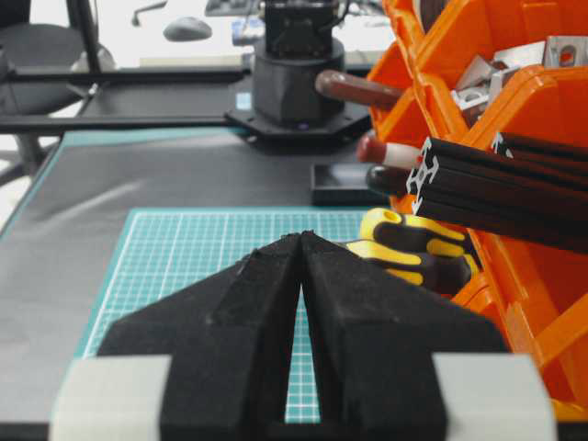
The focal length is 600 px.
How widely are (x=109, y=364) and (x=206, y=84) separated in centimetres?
81.8

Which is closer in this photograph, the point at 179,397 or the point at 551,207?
the point at 179,397

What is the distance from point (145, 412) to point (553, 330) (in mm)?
128

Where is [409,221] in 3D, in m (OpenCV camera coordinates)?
(0.063, -0.004, 0.317)

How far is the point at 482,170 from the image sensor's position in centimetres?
18.3

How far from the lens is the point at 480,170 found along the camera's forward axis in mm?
183

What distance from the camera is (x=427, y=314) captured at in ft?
0.304

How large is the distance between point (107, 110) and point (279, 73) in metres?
0.267

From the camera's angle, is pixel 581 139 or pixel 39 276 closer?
pixel 581 139

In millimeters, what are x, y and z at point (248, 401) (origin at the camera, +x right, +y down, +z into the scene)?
(-5, 22, 75)

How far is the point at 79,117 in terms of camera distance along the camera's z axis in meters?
0.754

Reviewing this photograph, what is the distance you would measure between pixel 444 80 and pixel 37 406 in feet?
1.176

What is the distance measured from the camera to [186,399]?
0.233 feet

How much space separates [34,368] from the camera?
1.510 ft

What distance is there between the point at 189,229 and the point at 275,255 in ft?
1.556

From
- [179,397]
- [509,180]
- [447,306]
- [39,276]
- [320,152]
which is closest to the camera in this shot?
[179,397]

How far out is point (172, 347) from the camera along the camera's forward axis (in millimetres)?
78

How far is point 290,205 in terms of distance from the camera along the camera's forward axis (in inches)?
24.21

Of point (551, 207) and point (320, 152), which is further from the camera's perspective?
point (320, 152)

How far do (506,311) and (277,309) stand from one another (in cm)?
11.3

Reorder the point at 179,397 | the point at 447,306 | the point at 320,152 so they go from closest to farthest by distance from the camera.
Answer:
the point at 179,397
the point at 447,306
the point at 320,152

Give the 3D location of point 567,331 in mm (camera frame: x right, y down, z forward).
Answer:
(72, 27, 155)

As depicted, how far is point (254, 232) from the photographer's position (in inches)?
22.92
